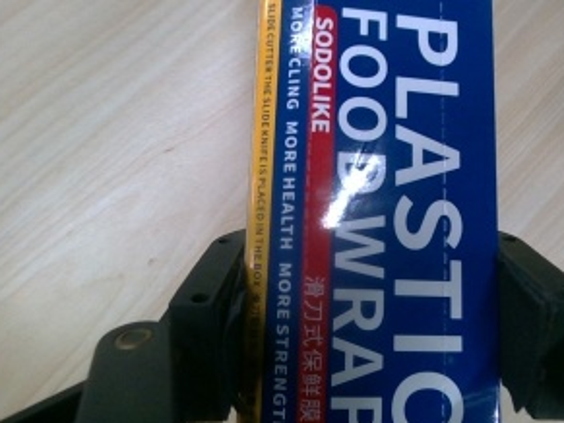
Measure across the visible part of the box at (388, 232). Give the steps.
Physical size ~ 5.4 cm
Opposite edges: (249, 232), (495, 232)
Apparent size = 495 - 249 = 246 px
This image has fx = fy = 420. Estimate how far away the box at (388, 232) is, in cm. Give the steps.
Distance from the camera = focal length * physical size / apparent size = 420 * 5.4 / 246 = 9.2 cm
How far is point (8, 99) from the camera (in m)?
0.171
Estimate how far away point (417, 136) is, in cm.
9.4
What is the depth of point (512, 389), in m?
0.083
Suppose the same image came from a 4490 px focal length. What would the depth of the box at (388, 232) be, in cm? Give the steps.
Distance from the camera = focal length * physical size / apparent size = 4490 * 5.4 / 246 = 98.6 cm
